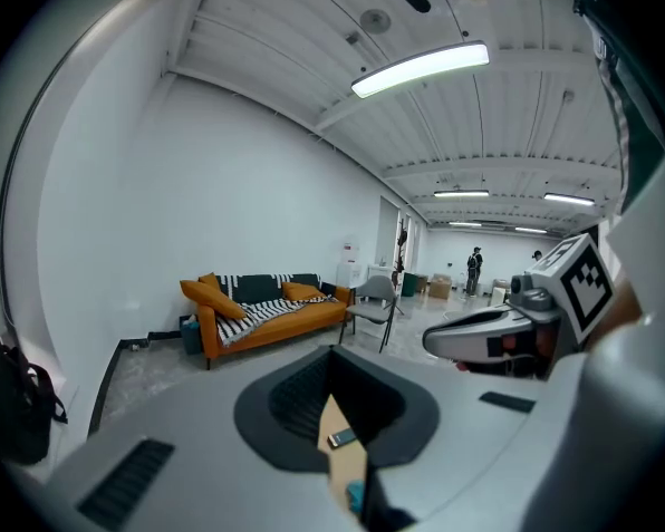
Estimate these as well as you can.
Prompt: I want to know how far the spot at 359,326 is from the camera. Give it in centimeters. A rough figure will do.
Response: 228cm

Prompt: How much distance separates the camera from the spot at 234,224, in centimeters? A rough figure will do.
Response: 159cm

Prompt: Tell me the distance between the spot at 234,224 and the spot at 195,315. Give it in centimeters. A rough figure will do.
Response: 99cm

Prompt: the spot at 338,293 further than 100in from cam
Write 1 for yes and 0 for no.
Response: 0

